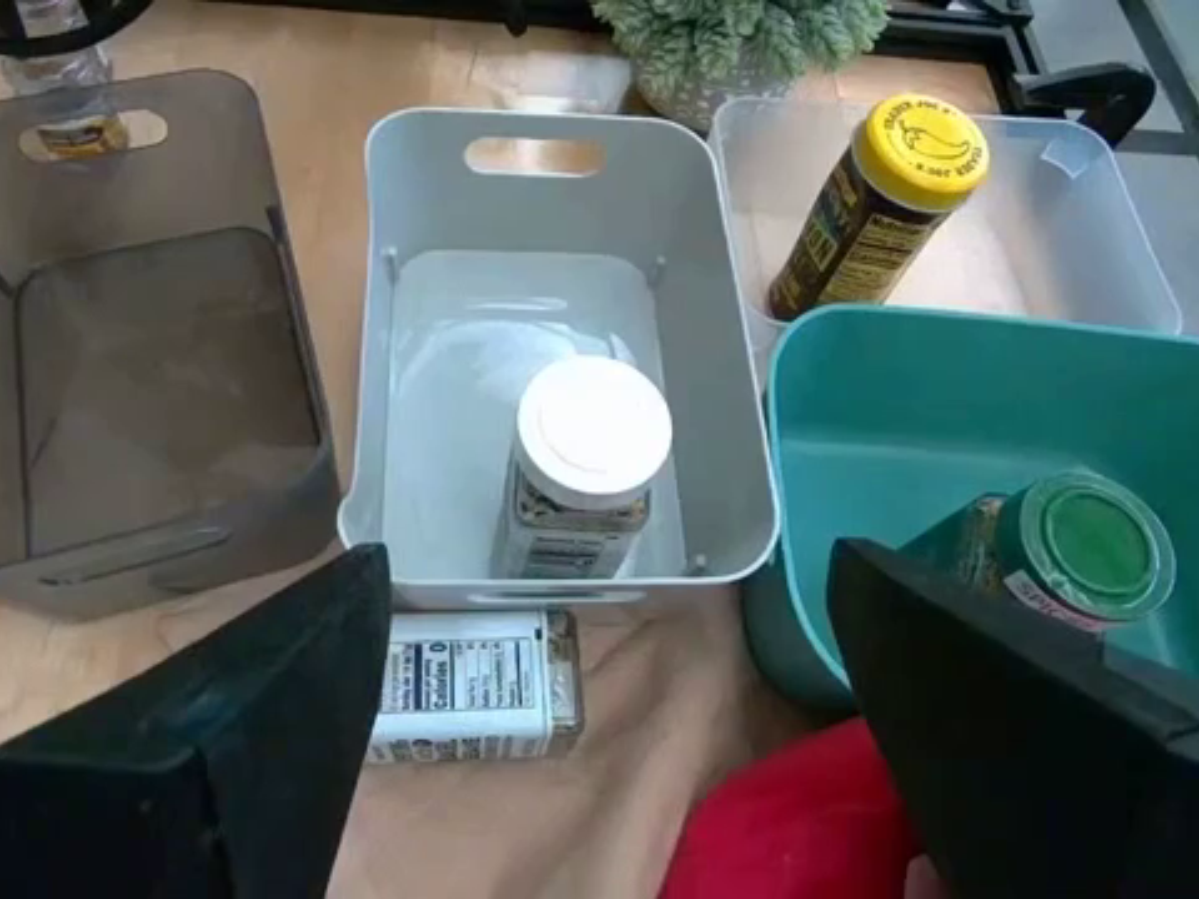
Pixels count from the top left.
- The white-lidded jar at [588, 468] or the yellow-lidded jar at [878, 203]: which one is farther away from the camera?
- It would be the yellow-lidded jar.
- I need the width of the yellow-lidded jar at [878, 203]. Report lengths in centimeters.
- I'd say 4.7 centimeters.
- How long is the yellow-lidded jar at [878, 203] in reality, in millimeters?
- 112 millimeters.
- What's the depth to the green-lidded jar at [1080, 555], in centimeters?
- Roughly 22.8 centimeters.
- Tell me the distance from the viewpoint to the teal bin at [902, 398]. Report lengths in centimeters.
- I'd say 34.1 centimeters.
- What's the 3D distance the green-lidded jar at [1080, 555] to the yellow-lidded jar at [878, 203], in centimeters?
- Around 14.9 centimeters, point to point.
